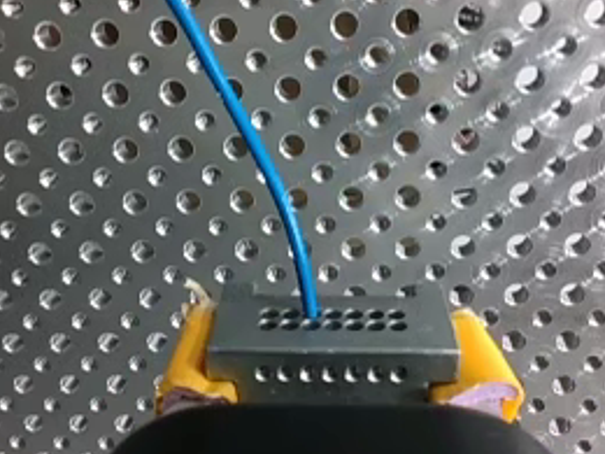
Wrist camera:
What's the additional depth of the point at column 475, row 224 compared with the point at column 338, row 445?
That's about 16.3 cm.
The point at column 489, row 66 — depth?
Roughly 22.8 cm.
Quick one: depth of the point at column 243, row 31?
The point at column 243, row 31 sits about 23.2 cm away.
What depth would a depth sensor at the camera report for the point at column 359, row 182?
Roughly 24.9 cm.
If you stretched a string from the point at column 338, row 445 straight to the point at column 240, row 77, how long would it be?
About 17.2 cm apart.
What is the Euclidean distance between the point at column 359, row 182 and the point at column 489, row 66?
My estimate is 5.9 cm.
